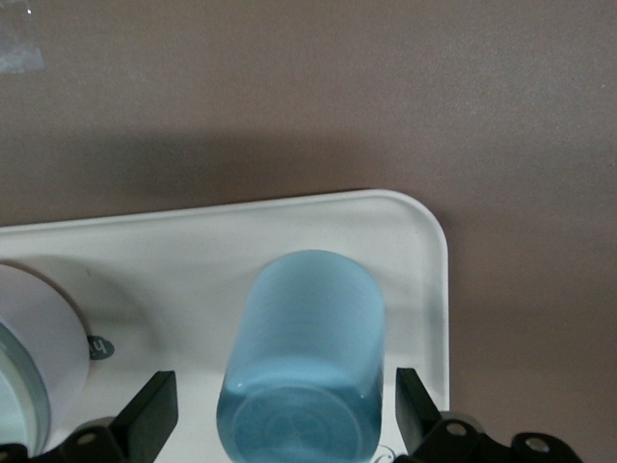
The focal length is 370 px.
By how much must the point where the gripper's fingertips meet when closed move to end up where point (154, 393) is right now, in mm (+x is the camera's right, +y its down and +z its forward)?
(-45, -7, -34)

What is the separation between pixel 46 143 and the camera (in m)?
0.19

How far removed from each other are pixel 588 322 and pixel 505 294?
0.05m

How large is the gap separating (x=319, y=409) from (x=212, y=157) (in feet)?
0.41

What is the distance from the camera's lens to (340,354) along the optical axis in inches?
4.90

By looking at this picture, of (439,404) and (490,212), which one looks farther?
(439,404)

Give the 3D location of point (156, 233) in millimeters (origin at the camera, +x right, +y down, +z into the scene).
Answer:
(-81, -1, 195)

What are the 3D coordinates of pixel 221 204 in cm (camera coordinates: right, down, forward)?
(-4.6, -1.6, 19.0)

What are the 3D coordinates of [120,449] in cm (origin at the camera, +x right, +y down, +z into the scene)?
(-5.5, 6.2, 10.7)

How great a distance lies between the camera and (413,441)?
0.403ft

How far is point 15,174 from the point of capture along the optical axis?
192mm

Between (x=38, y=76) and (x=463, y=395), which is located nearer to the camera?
(x=38, y=76)

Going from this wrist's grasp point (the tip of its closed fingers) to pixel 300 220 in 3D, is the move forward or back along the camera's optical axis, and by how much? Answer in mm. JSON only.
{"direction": "forward", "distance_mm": 24}

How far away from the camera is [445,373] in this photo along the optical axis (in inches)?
8.02

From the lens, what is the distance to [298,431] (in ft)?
0.39

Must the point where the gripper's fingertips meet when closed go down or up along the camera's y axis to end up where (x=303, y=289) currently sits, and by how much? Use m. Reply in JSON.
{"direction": "up", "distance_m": 0.039}

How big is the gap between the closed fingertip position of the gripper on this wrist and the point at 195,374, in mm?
81

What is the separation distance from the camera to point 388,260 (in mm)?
191

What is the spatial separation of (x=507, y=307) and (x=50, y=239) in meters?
0.25

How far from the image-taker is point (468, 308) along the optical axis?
198mm

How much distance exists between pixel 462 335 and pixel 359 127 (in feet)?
0.41

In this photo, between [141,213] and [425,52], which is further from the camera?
[141,213]

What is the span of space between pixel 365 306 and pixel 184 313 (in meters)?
0.10

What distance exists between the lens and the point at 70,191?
19.2 cm

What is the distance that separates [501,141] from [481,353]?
11.4 cm
